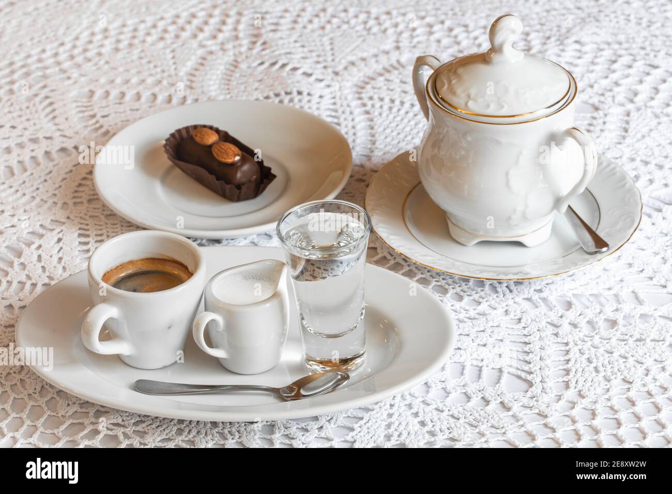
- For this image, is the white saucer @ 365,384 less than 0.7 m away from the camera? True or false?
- true
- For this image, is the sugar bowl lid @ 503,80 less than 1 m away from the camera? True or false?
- true
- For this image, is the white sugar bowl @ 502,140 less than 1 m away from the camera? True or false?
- true
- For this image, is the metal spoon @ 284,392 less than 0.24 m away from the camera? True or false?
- false
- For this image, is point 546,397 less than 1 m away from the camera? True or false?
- true
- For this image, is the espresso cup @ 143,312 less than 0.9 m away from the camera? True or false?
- true
